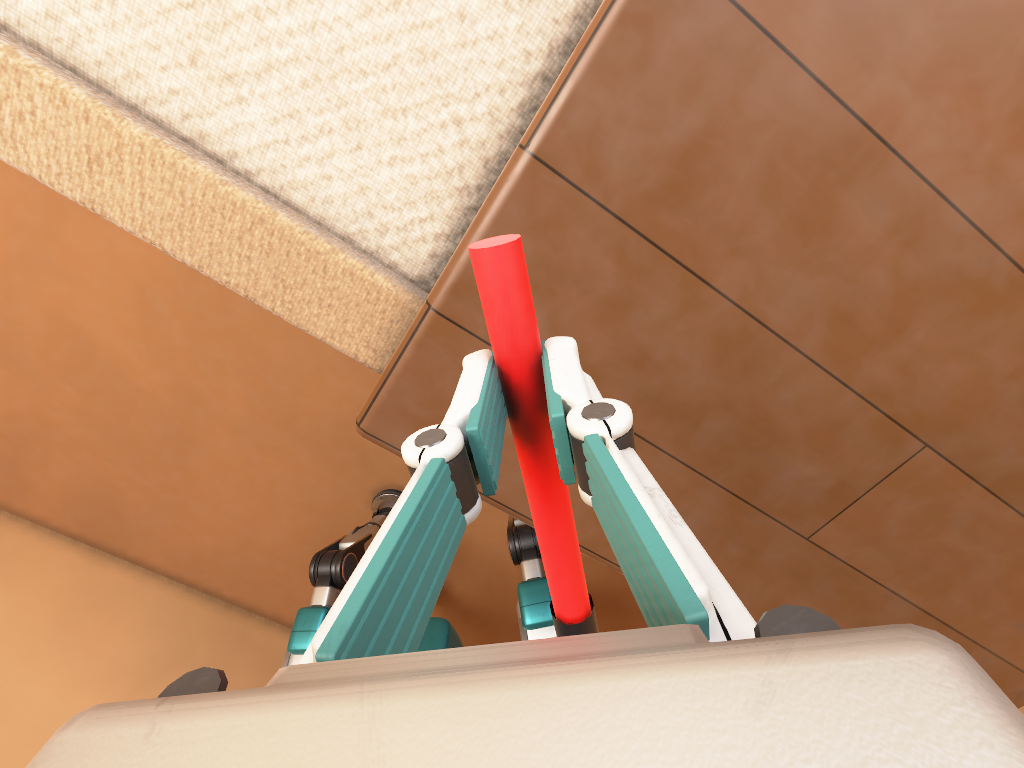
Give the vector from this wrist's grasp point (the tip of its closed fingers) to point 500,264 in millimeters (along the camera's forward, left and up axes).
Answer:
(-20, 8, 41)

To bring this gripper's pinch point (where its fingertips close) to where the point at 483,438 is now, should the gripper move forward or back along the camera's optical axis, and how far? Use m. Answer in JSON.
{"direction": "back", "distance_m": 0.038}

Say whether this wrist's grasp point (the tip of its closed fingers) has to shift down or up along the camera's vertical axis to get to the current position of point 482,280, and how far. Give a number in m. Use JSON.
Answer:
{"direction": "up", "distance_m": 0.037}

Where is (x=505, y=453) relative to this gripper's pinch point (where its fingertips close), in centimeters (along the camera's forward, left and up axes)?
(28.7, 1.0, -6.3)

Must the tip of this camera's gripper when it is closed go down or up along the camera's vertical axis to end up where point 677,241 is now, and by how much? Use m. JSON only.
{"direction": "up", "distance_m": 0.111}

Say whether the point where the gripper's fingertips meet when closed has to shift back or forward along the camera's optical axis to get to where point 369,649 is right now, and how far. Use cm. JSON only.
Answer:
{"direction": "back", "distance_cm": 8.8}

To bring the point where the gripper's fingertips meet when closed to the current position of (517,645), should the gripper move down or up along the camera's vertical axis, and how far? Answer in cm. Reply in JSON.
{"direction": "down", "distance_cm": 2.8}

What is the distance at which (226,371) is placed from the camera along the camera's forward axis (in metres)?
1.01

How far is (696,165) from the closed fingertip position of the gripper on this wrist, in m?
0.27

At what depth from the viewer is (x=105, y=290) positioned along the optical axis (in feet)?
3.09

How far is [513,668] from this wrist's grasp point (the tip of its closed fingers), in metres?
0.12

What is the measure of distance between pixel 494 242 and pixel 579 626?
178 mm

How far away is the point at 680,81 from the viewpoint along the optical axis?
32.1 centimetres

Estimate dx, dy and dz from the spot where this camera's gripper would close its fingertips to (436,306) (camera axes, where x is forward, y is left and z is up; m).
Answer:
(0.225, 0.066, 0.067)

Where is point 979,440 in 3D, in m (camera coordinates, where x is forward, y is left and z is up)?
(0.439, -0.424, -0.051)

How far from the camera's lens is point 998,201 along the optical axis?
349 millimetres

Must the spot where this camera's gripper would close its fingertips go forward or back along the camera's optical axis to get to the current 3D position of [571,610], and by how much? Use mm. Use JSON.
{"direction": "forward", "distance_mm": 51}

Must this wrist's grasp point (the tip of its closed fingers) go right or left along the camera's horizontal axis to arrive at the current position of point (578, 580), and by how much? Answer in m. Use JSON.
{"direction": "right", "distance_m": 0.026}
